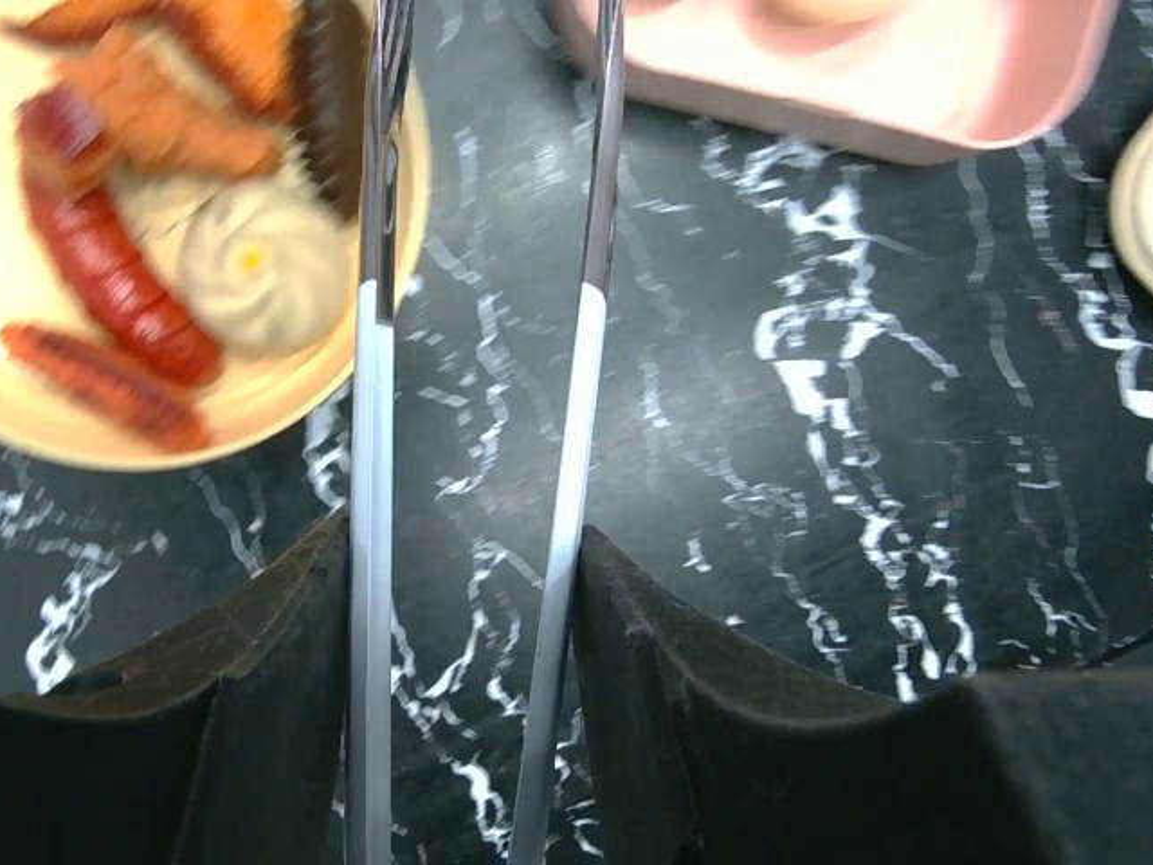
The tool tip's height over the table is 16.0 centimetres.
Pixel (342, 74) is 3.7 centimetres above the table.
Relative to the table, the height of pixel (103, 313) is 2.8 centimetres.
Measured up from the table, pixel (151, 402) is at 4.3 centimetres.
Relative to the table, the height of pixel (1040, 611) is 0.0 centimetres.
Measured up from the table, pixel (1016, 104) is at 2.3 centimetres.
